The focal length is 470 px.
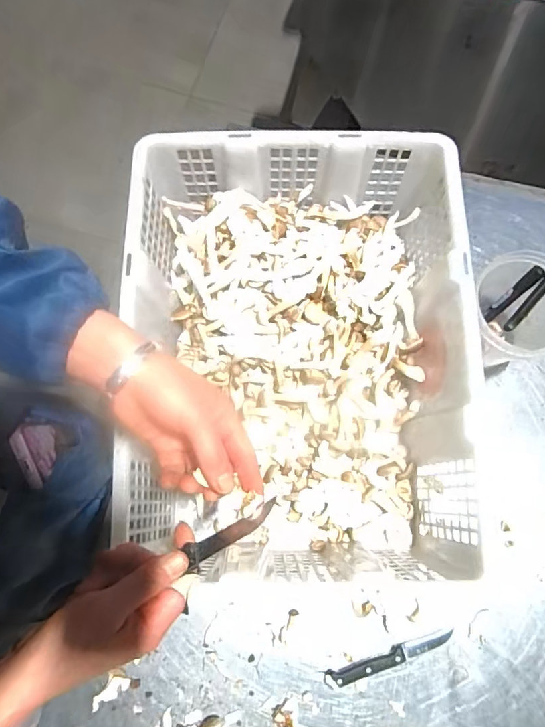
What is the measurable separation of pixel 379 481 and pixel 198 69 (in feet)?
6.208

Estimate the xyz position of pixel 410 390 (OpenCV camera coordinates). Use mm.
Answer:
(178, 37, 599)

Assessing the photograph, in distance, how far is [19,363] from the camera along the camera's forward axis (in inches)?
13.67

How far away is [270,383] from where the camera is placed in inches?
23.10

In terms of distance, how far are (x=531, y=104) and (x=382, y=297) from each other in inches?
29.07

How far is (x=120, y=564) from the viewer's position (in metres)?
0.328

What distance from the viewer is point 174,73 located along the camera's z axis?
1.907 m

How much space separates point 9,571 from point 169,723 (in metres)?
0.292

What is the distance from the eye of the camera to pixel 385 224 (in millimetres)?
623

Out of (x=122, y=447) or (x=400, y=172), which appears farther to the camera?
(x=400, y=172)

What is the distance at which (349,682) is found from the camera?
0.515m

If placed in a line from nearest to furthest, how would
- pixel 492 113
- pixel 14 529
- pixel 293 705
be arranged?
pixel 14 529, pixel 293 705, pixel 492 113

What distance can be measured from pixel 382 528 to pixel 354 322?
254 millimetres

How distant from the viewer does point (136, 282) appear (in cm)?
48.9

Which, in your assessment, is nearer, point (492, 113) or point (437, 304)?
point (437, 304)

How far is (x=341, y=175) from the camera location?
1.901 ft

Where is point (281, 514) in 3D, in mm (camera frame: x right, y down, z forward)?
(12, 191, 571)

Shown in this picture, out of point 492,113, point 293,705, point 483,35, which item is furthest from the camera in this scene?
point 492,113

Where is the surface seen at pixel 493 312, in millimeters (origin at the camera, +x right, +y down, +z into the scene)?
(276, -61, 588)

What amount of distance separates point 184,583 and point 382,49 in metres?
1.057

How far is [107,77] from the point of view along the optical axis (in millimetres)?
1898

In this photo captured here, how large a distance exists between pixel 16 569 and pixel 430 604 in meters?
0.458

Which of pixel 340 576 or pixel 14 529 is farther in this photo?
pixel 340 576
